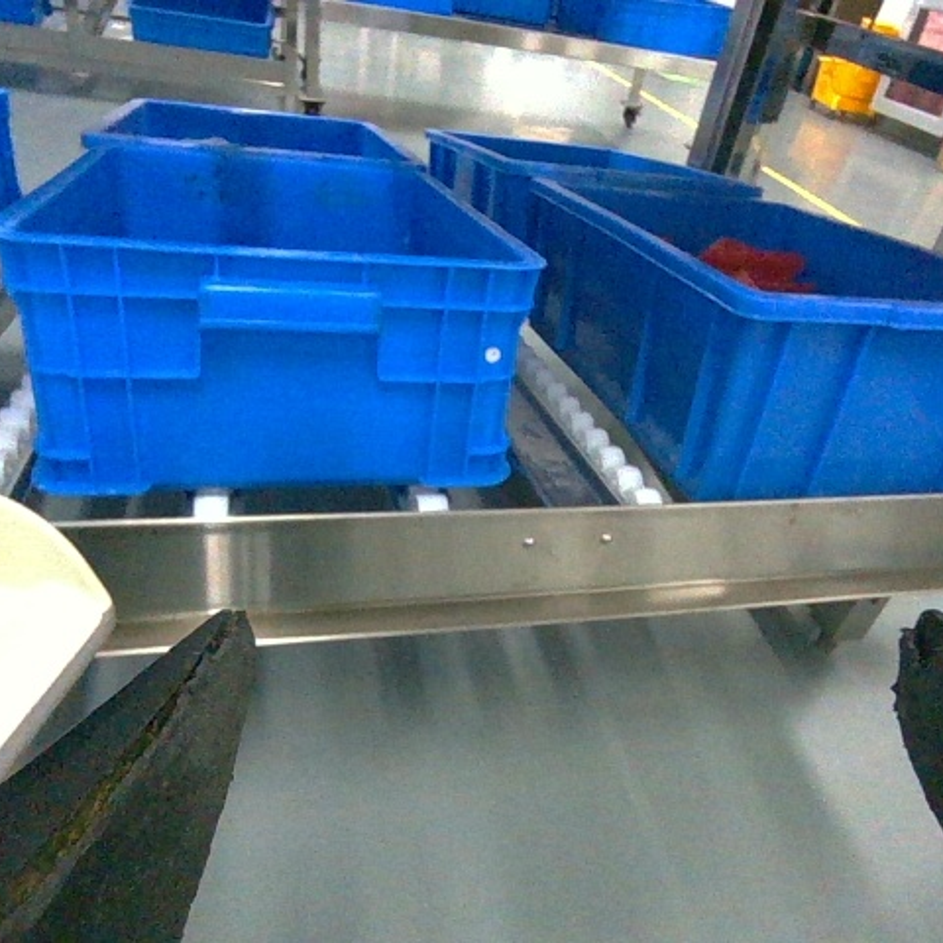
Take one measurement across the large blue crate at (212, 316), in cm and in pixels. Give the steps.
Actual size ≈ 29.9 cm
Edge pixels: (22, 321), (529, 310)
Apparent size = √((529 - 22)² + (321 - 310)²) = 507 px
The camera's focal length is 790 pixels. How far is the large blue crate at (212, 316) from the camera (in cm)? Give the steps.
Depth = focal length · actual size / apparent size = 790 · 29.9 / 507 = 46.6 cm
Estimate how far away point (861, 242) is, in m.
0.882
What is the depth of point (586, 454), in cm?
70.0
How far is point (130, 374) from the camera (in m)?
0.466
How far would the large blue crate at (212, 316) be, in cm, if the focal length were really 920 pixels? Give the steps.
Depth = focal length · actual size / apparent size = 920 · 29.9 / 507 = 54.3 cm
